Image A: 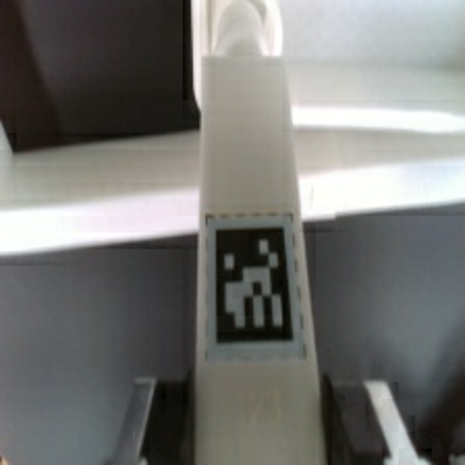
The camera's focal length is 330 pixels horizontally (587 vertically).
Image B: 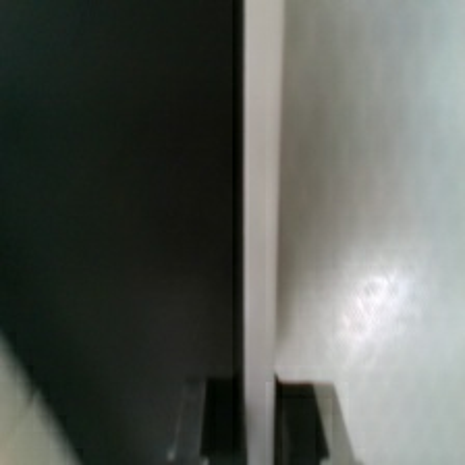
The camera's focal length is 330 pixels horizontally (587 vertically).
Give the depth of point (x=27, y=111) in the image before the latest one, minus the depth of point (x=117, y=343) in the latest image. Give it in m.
0.078 meters
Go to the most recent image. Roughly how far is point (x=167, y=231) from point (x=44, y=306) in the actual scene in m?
~0.049 meters
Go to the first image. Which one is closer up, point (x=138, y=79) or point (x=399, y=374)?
Point (x=138, y=79)
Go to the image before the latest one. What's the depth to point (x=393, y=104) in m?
~0.192 meters
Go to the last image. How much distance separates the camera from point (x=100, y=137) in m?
~0.103 meters
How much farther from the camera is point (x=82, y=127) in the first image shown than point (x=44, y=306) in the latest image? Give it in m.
0.085 meters
